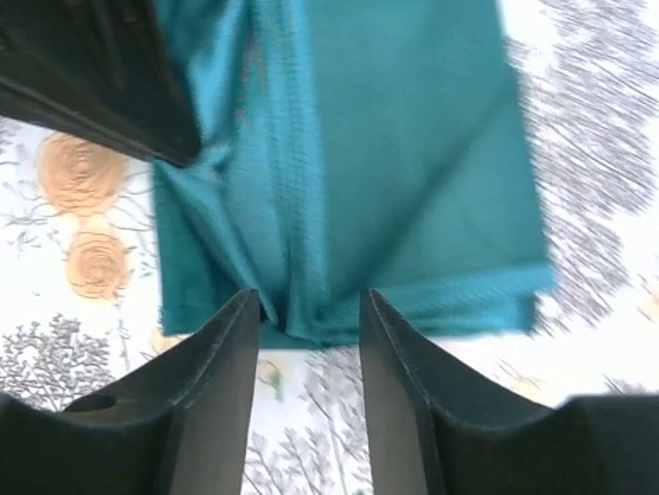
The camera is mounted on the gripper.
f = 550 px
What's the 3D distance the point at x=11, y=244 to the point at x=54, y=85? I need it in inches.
4.5 in
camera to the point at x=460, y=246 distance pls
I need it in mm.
184 mm
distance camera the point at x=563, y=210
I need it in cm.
19.6 cm
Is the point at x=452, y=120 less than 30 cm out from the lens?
Yes
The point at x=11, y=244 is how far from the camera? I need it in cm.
22.3 cm
